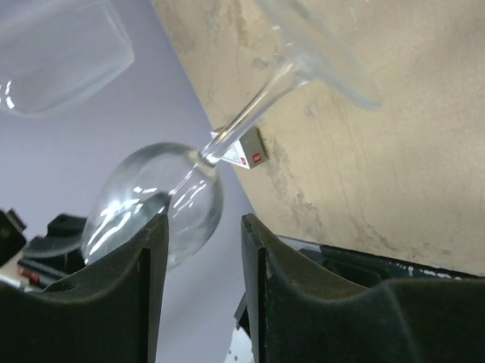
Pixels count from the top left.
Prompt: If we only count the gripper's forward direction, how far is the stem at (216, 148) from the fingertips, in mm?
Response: 46 mm.

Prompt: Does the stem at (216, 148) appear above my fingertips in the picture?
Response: Yes.

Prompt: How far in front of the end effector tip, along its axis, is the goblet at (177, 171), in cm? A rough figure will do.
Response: 4 cm.

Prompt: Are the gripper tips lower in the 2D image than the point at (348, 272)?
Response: No.

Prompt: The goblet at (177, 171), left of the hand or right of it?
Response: Left.

